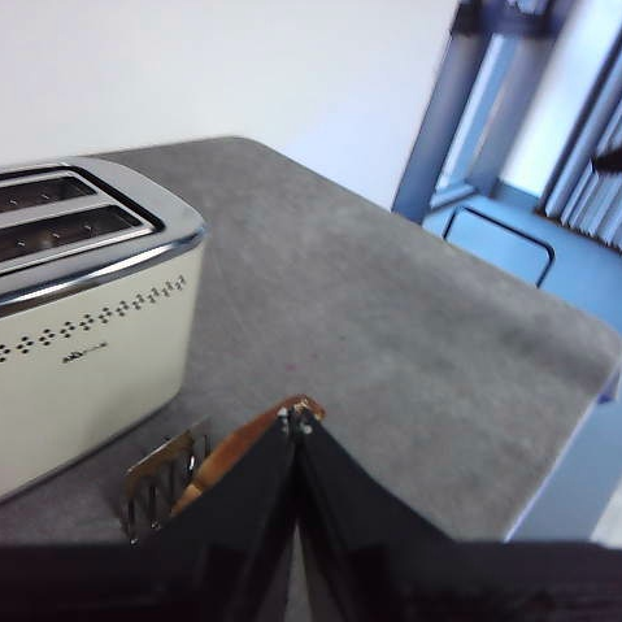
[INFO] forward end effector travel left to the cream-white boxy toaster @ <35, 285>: 0.200 m
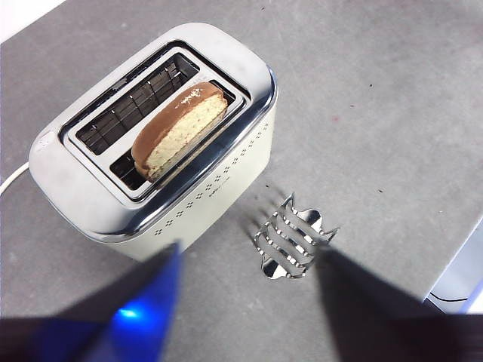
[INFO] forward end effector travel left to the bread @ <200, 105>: 0.188 m
